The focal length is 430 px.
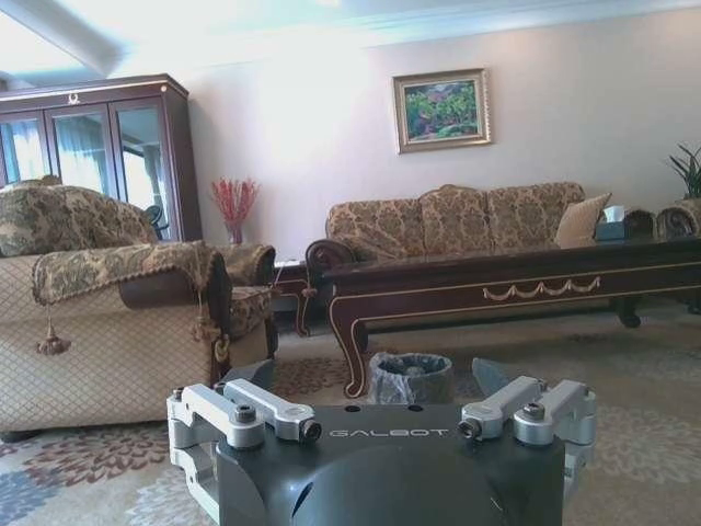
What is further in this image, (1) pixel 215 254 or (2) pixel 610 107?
(2) pixel 610 107

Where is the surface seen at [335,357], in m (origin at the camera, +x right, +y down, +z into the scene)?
(-0.089, 0.474, 2.317)

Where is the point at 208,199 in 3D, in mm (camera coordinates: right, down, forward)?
(-1236, -598, 3702)

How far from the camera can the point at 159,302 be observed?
1375mm

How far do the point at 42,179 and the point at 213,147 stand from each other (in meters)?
1.984

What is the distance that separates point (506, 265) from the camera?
1.619 metres

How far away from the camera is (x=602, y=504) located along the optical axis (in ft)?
2.918

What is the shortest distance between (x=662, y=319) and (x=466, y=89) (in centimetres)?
226.8

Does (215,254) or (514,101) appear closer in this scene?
(215,254)

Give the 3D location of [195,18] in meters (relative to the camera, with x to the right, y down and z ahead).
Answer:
(-1.222, -1.961, 3.326)

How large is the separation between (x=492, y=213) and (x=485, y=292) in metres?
1.876

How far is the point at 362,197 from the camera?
3.656 m

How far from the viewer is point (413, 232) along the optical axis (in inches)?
131.73

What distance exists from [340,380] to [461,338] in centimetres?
87.4

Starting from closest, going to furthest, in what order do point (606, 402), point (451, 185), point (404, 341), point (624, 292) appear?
point (606, 402) → point (624, 292) → point (404, 341) → point (451, 185)

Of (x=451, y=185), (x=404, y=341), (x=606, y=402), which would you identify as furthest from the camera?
(x=451, y=185)

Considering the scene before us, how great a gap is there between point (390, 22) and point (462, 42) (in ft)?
2.054

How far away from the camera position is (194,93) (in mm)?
3665

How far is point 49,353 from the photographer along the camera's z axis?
1.315m

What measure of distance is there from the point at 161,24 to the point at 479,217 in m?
2.923

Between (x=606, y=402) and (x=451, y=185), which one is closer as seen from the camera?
(x=606, y=402)

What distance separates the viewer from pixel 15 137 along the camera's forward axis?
10.989ft

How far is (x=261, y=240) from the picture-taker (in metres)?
3.631
